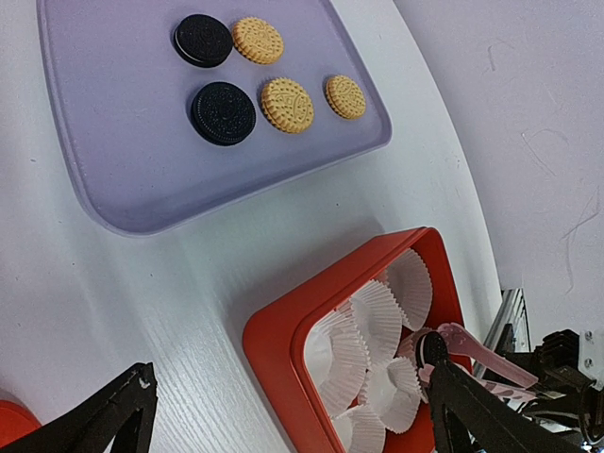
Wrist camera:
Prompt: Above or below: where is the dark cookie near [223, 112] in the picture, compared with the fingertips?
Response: above

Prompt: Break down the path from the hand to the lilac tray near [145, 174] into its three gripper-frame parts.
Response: left: 3.5 inches, then up: 1.5 inches, then forward: 4.3 inches

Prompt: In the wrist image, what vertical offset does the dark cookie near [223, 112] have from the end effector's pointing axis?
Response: up: 2.6 inches

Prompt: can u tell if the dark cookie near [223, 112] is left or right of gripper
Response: left

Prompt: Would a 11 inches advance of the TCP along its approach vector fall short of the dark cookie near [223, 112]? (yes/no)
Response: no

